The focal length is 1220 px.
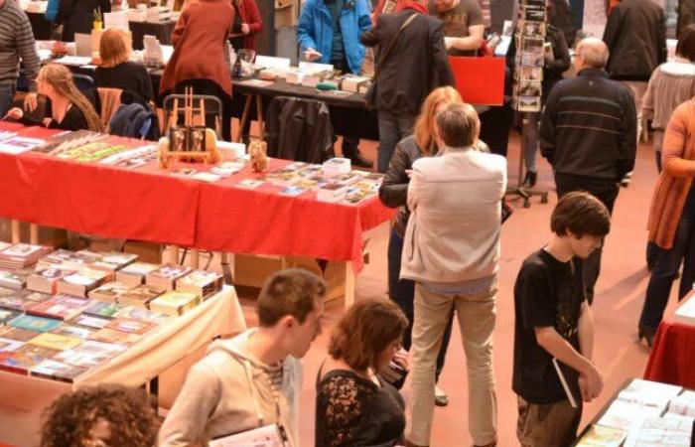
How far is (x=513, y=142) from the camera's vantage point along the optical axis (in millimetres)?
11250

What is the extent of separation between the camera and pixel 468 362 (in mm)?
5066

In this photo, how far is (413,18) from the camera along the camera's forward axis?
25.8 ft

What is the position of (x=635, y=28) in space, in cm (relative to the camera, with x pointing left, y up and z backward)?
(-240, 163, -1019)

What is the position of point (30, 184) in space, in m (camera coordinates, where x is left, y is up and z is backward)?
(1.78, 0.22, -6.85)

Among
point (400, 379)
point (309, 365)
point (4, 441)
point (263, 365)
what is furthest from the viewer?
point (309, 365)

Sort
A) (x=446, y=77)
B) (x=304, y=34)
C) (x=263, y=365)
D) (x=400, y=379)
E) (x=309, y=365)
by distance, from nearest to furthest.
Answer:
(x=263, y=365)
(x=400, y=379)
(x=309, y=365)
(x=446, y=77)
(x=304, y=34)

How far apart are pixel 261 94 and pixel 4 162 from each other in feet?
9.57

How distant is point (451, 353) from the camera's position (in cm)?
620

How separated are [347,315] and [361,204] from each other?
278 cm

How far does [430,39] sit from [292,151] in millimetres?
1164

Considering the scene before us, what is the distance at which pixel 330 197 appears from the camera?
20.7 ft

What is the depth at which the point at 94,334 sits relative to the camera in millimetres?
4699

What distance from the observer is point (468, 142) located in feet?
15.4

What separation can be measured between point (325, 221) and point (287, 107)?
1686 mm

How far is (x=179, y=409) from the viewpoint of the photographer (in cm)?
314

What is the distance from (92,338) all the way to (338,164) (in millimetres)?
2483

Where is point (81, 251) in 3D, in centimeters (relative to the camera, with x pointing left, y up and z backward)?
(122, -13, -564)

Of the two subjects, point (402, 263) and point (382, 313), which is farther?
point (402, 263)

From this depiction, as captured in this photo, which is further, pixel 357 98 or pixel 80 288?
pixel 357 98

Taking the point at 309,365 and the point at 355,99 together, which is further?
the point at 355,99

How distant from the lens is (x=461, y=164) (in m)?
4.66

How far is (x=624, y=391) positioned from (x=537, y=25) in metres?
4.94
